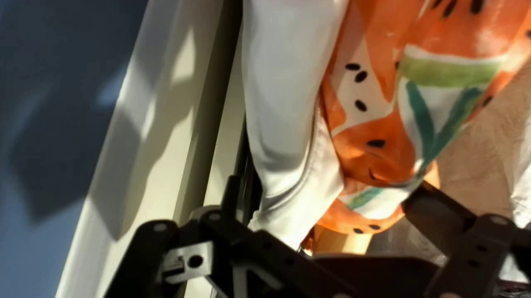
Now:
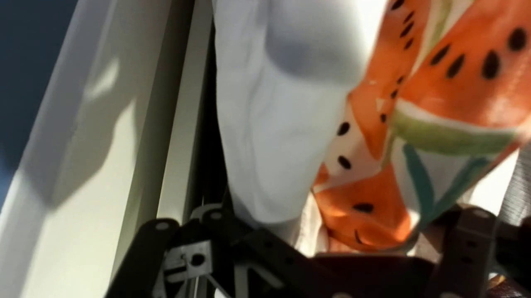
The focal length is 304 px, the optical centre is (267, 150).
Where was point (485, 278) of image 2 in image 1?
on the gripper
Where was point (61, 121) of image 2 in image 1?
[150, 59]
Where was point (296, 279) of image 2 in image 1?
on the gripper
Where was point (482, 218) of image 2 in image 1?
on the gripper
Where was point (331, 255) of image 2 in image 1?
on the gripper
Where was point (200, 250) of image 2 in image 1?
moved
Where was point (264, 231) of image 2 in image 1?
on the gripper
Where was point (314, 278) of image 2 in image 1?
on the gripper
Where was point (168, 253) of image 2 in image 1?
on the gripper
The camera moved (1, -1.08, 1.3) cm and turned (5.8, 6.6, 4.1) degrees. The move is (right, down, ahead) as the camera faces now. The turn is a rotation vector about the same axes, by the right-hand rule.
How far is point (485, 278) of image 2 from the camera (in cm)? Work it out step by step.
In image 1: it moves with the camera, so can't triangulate
Depth by eye ≈ 7.7 cm
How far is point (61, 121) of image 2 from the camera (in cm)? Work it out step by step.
In image 1: (150, 59)
Lens distortion: small
With the camera's turn undone = (150, 59) rotated by (-5.8, -6.6, -4.1) degrees = (106, 98)
Disparity in x = 106 − 61 = 45 px
Pixels from centre = 106 − 267 = -161 px
Depth = (focal length × move right − pixels from centre × move ahead) ÷ disparity = (304 × 1 − (-161) × 1.3) ÷ 45 = (304 − (-209.3)) ÷ 45 = 513.3 ÷ 45 = 11.4 cm
